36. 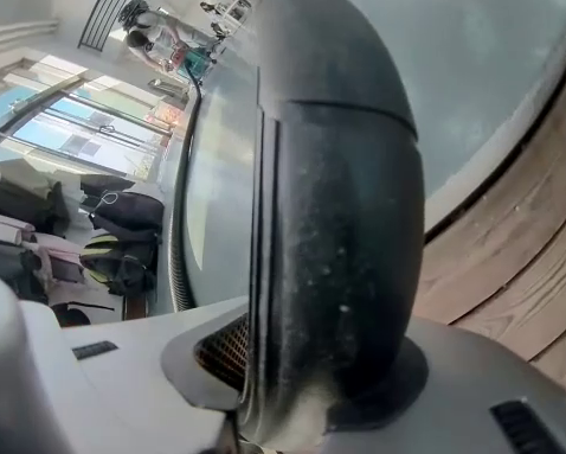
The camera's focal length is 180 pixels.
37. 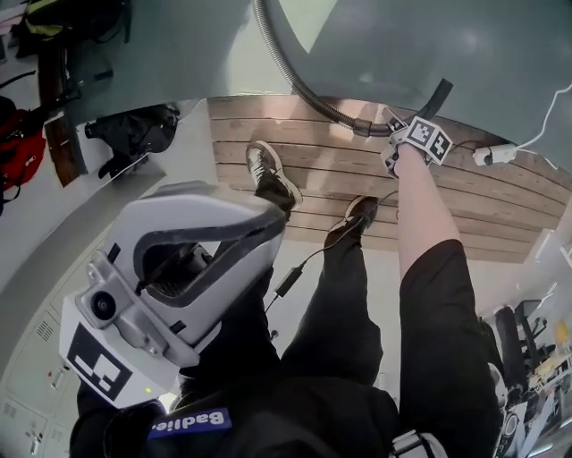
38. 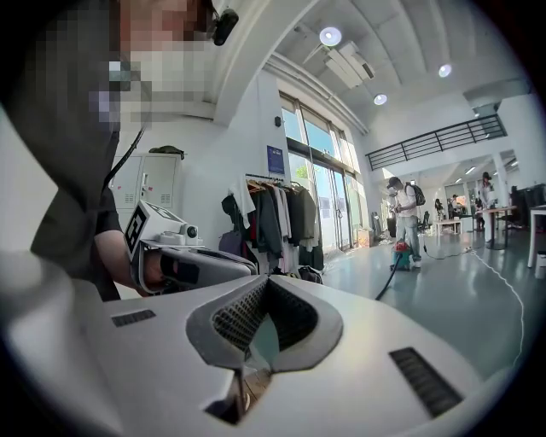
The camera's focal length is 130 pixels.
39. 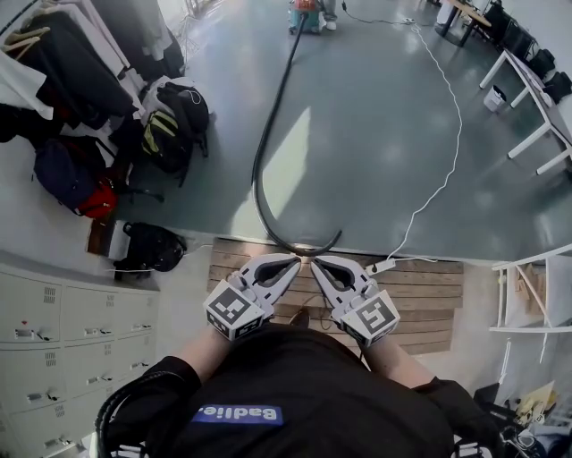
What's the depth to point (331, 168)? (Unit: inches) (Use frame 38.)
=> I'd say 132.9 in.
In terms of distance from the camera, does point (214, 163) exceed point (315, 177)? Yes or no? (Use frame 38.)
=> no
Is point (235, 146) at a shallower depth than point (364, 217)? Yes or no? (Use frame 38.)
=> yes
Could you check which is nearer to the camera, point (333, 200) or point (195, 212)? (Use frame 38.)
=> Looks like point (195, 212).
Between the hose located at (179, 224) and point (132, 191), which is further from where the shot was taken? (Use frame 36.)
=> Point (132, 191), it's more distant.
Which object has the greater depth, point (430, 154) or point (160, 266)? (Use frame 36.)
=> Point (160, 266) is further.
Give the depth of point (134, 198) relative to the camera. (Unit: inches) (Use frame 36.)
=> It's 35.0 in away.
